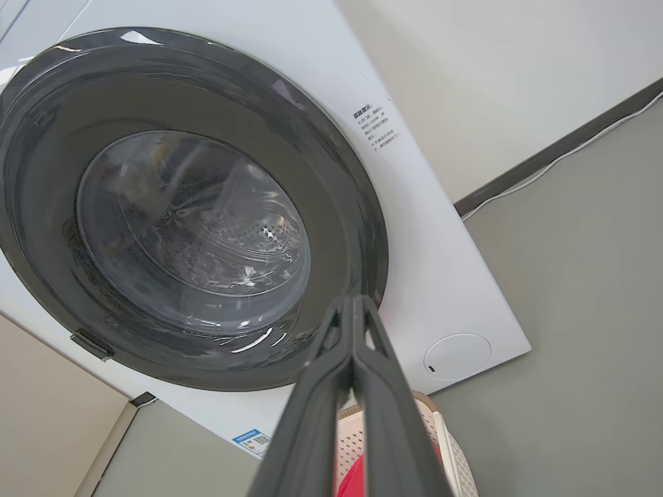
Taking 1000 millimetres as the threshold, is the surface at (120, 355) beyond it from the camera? no
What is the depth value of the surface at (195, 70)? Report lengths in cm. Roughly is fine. 30 centimetres
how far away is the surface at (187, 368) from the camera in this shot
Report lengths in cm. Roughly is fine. 52 centimetres
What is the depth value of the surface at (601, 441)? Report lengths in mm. 371 millimetres
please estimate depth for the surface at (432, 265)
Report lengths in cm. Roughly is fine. 41 centimetres
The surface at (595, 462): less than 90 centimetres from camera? yes
